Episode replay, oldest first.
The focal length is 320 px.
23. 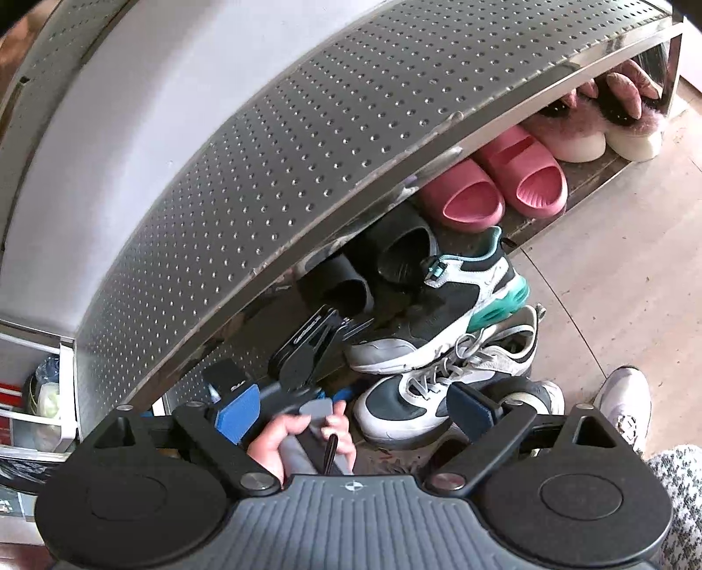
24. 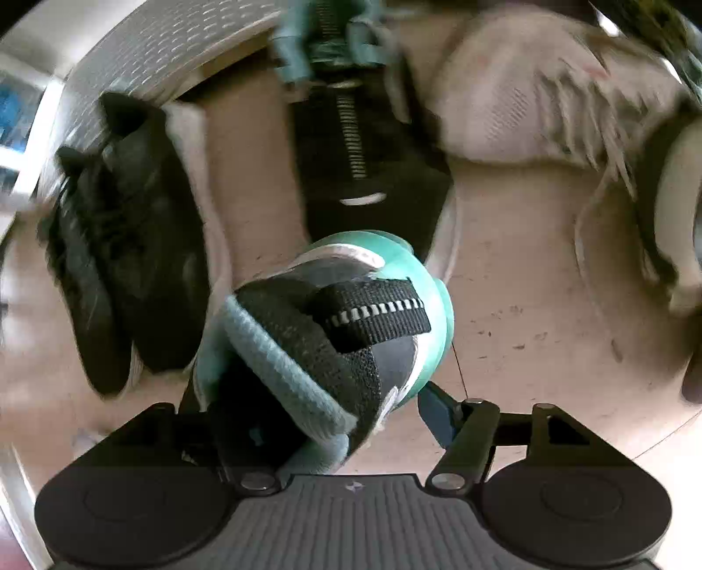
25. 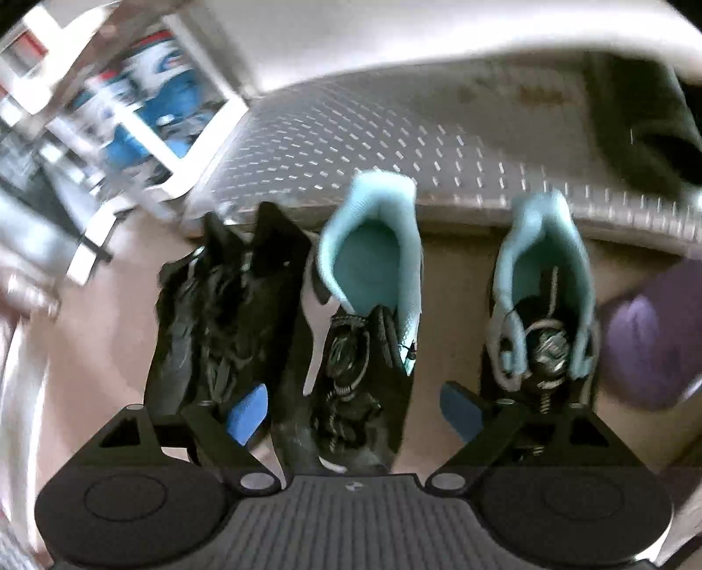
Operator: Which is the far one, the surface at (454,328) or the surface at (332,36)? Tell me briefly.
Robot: The farther one is the surface at (332,36).
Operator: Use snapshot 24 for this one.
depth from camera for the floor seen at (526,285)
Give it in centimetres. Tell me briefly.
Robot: Its depth is about 20.8 cm.
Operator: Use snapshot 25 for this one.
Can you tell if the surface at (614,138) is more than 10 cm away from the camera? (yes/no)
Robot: Yes
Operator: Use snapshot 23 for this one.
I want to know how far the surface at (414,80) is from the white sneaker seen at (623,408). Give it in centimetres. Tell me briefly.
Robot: Approximately 49.2 cm.
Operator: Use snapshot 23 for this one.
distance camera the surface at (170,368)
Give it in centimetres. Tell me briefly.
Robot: I'd say 31.9 cm.
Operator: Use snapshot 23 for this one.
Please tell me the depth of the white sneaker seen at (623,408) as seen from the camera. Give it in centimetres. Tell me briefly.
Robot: Approximately 32.9 cm.
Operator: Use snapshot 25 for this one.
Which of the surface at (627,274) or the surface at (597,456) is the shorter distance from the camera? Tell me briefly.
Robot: The surface at (597,456), it seems.
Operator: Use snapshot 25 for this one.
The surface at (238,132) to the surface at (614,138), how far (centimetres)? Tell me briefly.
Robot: Looks like 49.8 cm.
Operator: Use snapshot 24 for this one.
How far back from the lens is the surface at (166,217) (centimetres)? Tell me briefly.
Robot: It's 19.6 cm away.
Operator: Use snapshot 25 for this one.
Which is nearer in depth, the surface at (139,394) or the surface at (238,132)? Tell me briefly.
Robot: The surface at (139,394) is closer to the camera.
